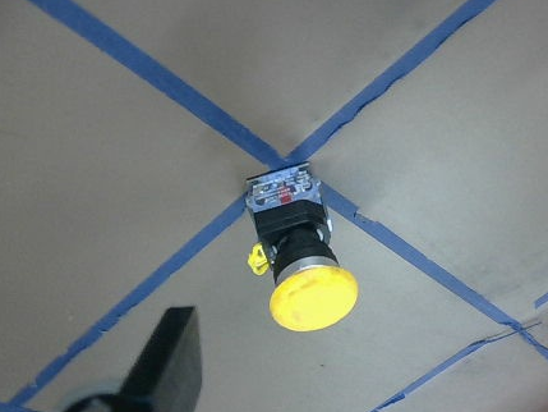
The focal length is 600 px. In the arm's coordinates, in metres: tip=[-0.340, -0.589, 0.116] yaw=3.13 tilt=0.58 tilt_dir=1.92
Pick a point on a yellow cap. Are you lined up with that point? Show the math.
Yellow cap: pixel (313, 298)
Spot straight below the gripper: (296, 63)
Offset right in the picture ≈ -0.010 m (as if seen from straight overhead; perspective puts the point's pixel right of the landing spot)
Offset up in the picture ≈ -0.059 m
Picture right, in the arm's axes = (cos(yaw), sin(yaw)) = (cos(3.13), sin(3.13)) = (-1.000, 0.012)
Picture up, in the arm's axes = (-sin(yaw), cos(yaw)) = (-0.012, -1.000)
Move = offset right · picture right + offset up · picture up = -0.010 · (-1.000, 0.012) + (-0.059) · (-0.012, -1.000) = (0.011, 0.059) m
Target = tip + move = (-0.340, -0.589) + (0.011, 0.059) = (-0.329, -0.530) m
Distance to move = √(0.011² + 0.059²) = 0.060 m
Lined up (within 0.02 m)? 0.060 ≥ 0.02, so no
